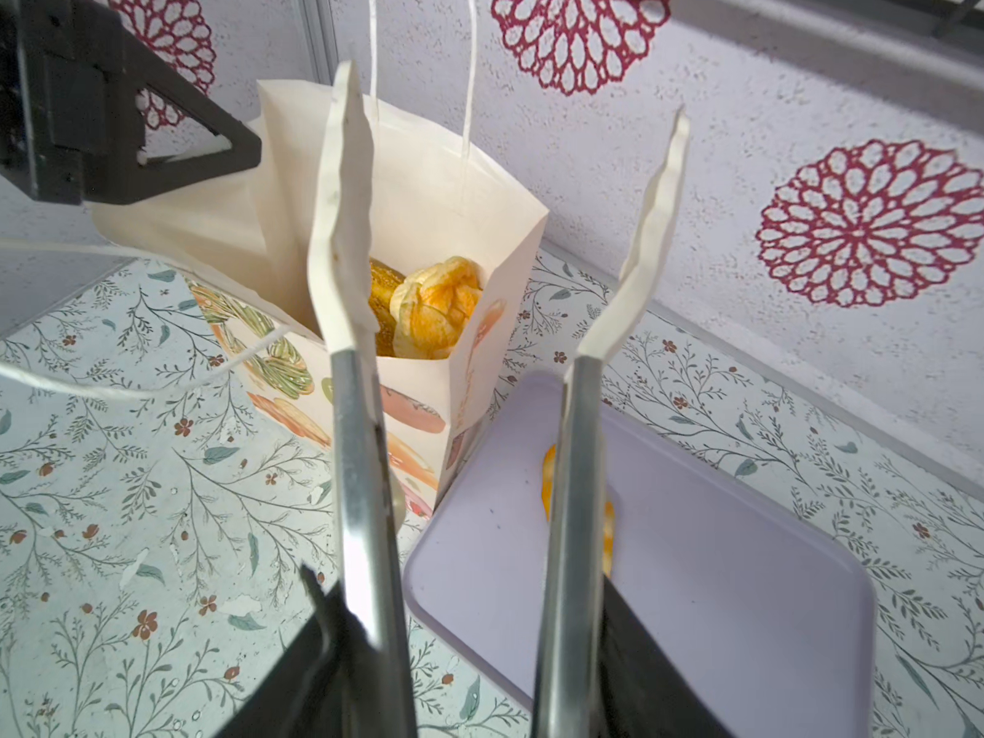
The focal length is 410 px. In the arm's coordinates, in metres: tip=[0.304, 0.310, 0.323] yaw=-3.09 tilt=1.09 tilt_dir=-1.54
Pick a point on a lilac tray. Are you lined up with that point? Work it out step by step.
Lilac tray: at (751, 598)
Where the gripper would land, going straight down: (453, 651)
Gap right in the picture ≈ 0.274 m
Gap up in the picture ≈ 0.037 m
Picture right, in the arm's axes = (cos(yaw), sin(yaw)) = (cos(-3.09), sin(-3.09)) = (-0.999, -0.052)
Picture up, in the arm's axes = (-sin(yaw), cos(yaw)) = (0.052, -0.999)
Move = gap right × picture right + gap up × picture up = 0.274 × (-0.999, -0.052) + 0.037 × (0.052, -0.999) = (-0.272, -0.051) m
Goal = tip + move = (0.304, 0.310) + (-0.272, -0.051) = (0.032, 0.259) m
Length of the move = √((-0.272)² + (-0.051)²) = 0.277 m
Lined up (within 0.02 m)? 0.277 ≥ 0.02, so no
